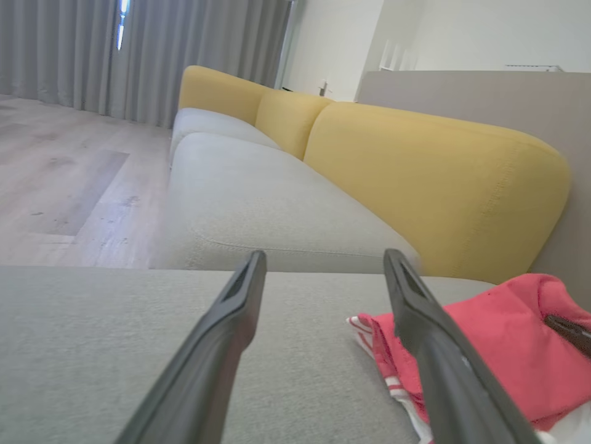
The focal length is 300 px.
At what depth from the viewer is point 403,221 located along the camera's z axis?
2.769 ft

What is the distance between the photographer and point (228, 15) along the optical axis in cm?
307.6

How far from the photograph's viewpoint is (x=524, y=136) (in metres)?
0.647

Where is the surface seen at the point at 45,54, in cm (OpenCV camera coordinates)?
(-220.6, -148.0, 278.6)

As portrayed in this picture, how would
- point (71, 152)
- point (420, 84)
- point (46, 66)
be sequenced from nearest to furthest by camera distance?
1. point (420, 84)
2. point (71, 152)
3. point (46, 66)

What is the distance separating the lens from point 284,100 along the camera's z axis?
2.027m

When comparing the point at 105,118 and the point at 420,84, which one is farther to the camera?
the point at 105,118

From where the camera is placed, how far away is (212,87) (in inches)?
98.85

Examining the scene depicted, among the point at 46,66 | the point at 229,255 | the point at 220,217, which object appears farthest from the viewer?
the point at 46,66

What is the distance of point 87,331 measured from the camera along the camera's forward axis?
0.223m

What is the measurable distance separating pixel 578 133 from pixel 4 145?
2408 mm

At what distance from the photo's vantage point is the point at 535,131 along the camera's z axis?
2.687ft

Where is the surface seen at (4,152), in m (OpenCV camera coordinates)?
(-1.415, -0.339, 1.528)

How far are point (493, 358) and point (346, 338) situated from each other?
4.79 inches

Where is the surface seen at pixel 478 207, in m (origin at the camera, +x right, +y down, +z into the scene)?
(0.417, -0.034, 0.652)

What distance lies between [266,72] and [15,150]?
2467 mm

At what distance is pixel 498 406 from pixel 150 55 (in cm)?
367.6

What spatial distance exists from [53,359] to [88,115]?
3.373 metres

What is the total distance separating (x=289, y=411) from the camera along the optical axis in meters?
0.192

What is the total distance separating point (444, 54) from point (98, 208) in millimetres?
1785

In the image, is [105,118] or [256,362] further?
[105,118]

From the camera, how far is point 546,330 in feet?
0.754

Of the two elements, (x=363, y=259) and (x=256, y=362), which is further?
(x=363, y=259)
